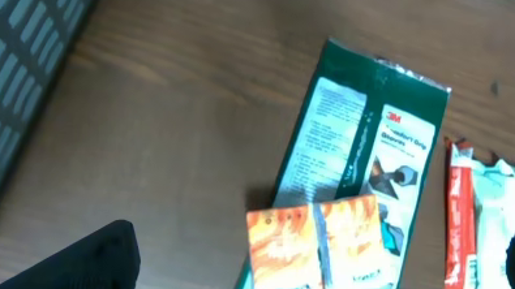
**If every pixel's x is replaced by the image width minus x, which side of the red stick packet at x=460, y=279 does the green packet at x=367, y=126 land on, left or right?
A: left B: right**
B

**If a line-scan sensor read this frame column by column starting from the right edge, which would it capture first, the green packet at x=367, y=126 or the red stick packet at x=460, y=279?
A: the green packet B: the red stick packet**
B

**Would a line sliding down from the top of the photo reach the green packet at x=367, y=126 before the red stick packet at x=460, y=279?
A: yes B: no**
A

